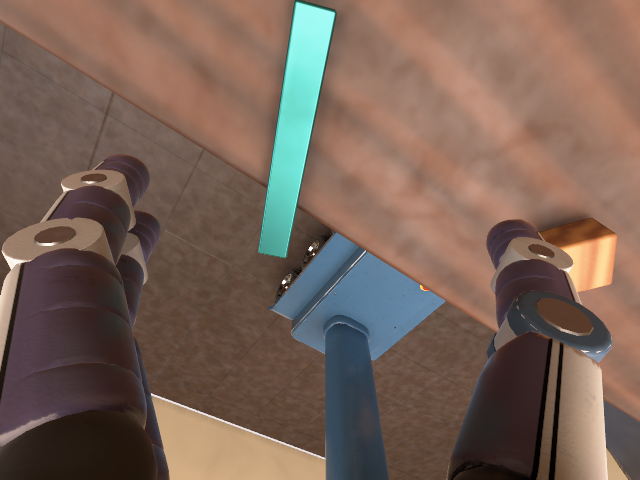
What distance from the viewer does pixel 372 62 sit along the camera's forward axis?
199 millimetres

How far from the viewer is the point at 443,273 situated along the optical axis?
11.15 inches

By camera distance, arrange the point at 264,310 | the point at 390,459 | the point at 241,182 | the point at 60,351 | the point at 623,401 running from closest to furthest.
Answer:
the point at 60,351 → the point at 623,401 → the point at 241,182 → the point at 264,310 → the point at 390,459

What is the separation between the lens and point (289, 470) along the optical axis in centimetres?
209.5

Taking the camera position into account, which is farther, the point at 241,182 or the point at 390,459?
the point at 390,459

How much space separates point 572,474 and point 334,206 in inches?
8.44

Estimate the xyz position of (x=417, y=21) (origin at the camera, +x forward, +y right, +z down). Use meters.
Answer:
(0.187, 0.057, -0.127)

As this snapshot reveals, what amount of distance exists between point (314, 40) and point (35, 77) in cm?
130.6

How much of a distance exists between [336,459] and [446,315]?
95.8 centimetres

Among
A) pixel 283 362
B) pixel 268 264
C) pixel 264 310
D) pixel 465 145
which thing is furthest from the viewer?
pixel 283 362

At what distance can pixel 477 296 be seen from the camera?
0.296m

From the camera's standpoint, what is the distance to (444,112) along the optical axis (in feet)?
0.700

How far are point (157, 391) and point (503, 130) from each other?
7.326ft

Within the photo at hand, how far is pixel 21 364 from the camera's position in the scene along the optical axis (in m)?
0.043

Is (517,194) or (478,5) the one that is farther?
(517,194)

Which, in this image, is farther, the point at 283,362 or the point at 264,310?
the point at 283,362

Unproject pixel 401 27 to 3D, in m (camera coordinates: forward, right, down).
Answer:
(0.189, 0.048, -0.125)

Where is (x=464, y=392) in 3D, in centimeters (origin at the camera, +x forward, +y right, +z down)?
(184.7, 83.1, 87.7)

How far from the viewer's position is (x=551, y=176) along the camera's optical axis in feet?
0.770

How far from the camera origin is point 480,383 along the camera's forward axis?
6.8cm

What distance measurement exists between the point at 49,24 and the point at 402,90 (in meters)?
0.218

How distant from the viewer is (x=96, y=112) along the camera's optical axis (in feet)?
3.544

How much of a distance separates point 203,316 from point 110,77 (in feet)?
4.958
